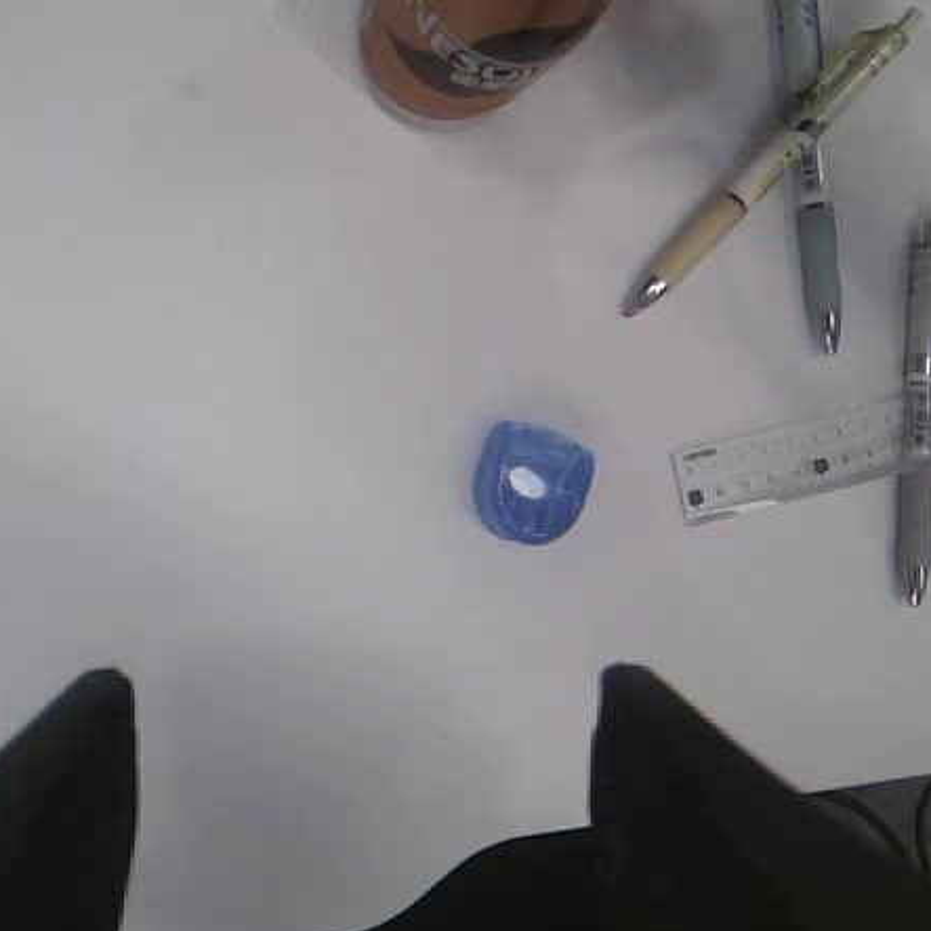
If you trim the photo inward from its right edge, which gets cut off first, the blue pencil sharpener @ (534, 482) or the grey pen @ (917, 421)?
the grey pen

Dragging the grey pen @ (917, 421) to the right in the image: away from the centre or toward the centre?
away from the centre

